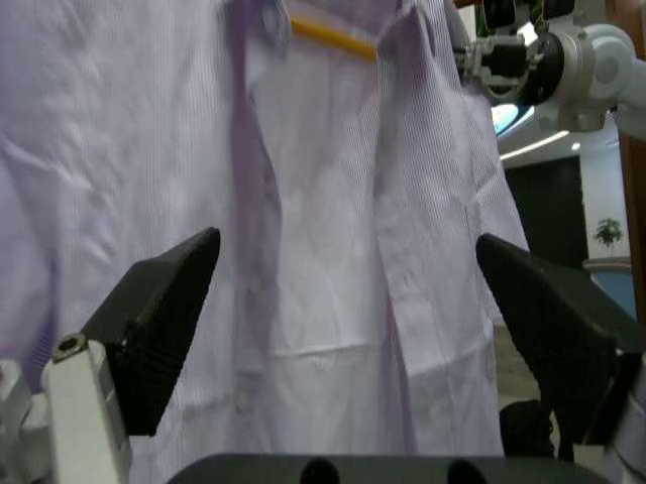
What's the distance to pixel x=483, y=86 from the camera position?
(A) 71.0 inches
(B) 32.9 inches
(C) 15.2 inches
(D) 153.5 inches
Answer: (C) 15.2 inches
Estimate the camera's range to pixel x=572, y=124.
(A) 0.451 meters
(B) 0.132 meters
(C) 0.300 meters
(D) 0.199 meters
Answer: (A) 0.451 meters
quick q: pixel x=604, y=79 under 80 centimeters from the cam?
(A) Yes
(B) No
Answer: (A) Yes
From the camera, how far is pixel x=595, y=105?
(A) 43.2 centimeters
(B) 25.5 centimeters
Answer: (A) 43.2 centimeters
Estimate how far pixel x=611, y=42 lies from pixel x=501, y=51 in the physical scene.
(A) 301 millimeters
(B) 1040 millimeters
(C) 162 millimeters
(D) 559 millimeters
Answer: (C) 162 millimeters
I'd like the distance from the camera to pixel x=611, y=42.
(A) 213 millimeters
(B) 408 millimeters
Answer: (B) 408 millimeters
